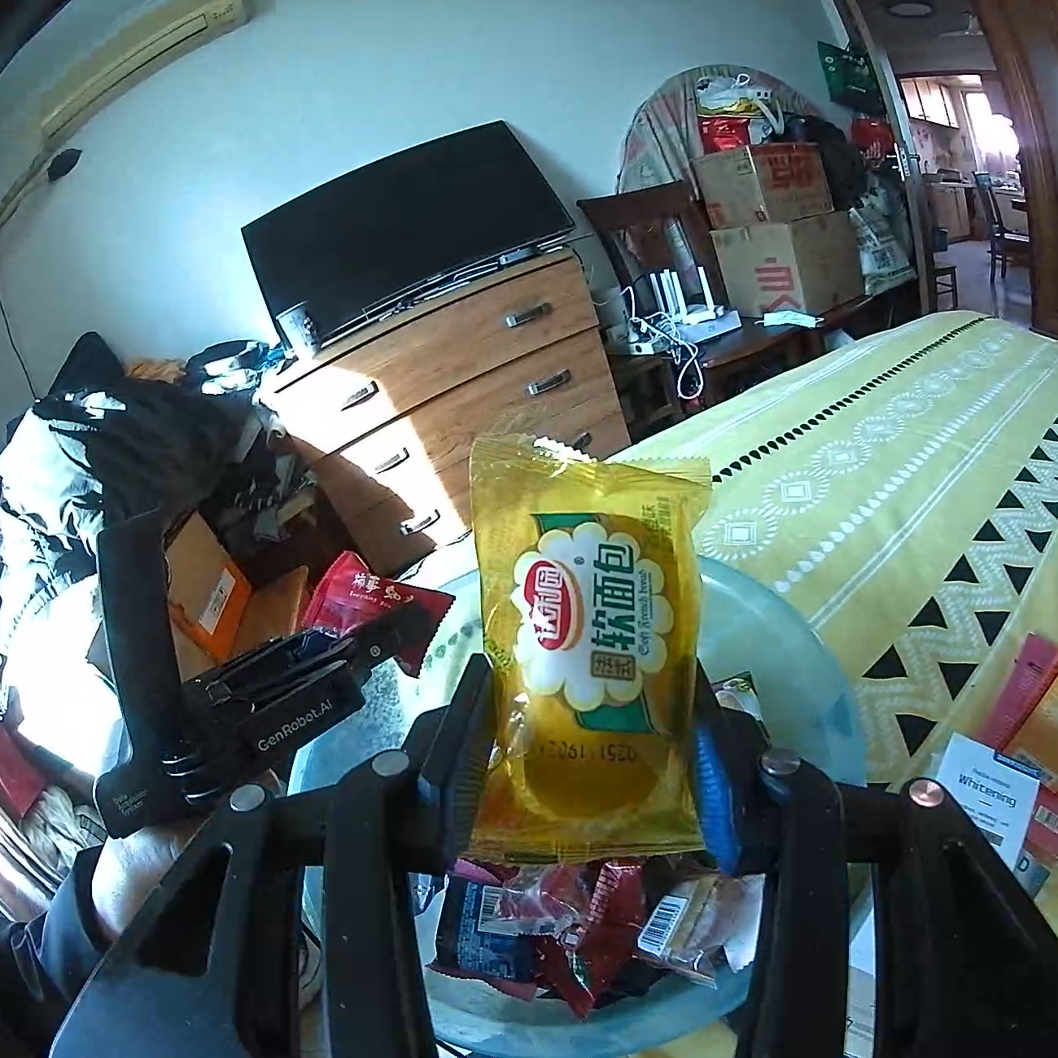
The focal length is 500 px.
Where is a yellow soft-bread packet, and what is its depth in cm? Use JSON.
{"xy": [588, 578], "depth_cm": 10.5}
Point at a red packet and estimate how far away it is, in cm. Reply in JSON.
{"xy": [349, 596], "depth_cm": 22.4}
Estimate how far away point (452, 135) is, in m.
1.060
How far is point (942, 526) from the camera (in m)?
0.436
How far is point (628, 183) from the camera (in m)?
1.339
